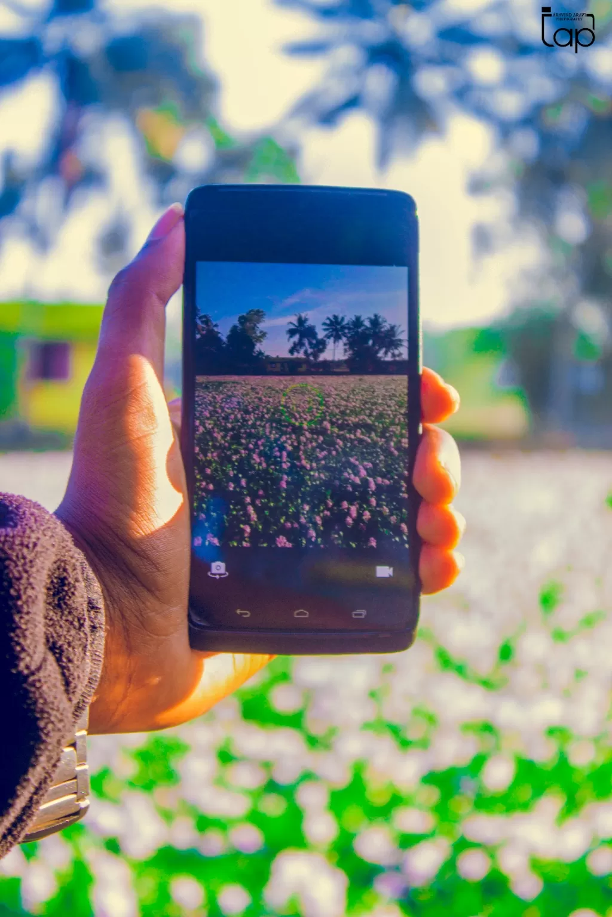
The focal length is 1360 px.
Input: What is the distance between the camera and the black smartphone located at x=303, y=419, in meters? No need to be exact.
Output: 0.41 m.
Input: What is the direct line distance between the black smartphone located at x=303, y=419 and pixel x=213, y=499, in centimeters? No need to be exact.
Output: approx 4 cm
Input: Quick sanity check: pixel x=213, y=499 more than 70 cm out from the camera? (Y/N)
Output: N.
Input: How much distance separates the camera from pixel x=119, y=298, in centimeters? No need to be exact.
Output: Close to 41 cm.
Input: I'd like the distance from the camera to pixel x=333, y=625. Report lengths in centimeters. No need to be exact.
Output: About 41 cm.
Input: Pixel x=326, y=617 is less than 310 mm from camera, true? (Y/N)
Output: N.
